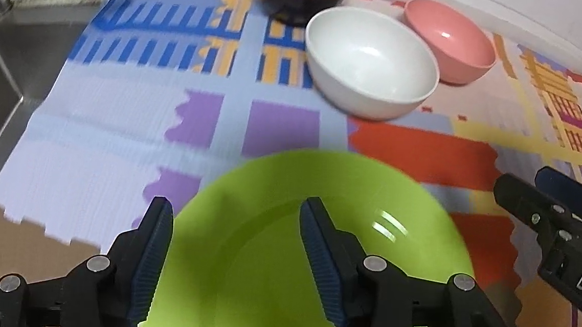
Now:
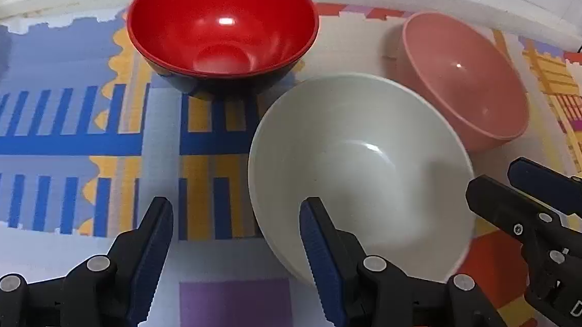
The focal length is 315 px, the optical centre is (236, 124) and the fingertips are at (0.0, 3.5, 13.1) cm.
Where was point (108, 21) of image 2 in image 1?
out of view
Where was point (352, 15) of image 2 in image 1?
[381, 1]
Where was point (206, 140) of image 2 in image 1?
[280, 41]
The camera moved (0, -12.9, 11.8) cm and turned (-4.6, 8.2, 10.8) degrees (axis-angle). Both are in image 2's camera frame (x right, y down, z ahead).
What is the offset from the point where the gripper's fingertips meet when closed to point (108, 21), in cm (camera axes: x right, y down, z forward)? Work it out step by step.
Match in image 1: out of view, so can't triangulate
Depth by eye ~ 25.2 cm
Right of the camera ~ -11.4 cm
Down from the camera ~ -9.1 cm
From the fingertips = (right, down, depth) - fingertips = (-11.4, -9.1, 25.2) - (0.0, 3.5, 13.1) = (-11.4, -12.6, 12.1) cm
Between the fingers? no
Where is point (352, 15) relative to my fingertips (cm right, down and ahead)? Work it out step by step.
Match in image 1: (381, 1)
Lens distortion: too large to triangulate
Depth by eye ~ 26.6 cm
Right of the camera ~ 10.7 cm
Down from the camera ~ -10.2 cm
From the fingertips = (right, down, depth) - fingertips = (10.7, -10.2, 26.6) - (0.0, 3.5, 13.1) = (10.7, -13.7, 13.5) cm
Between the fingers? no
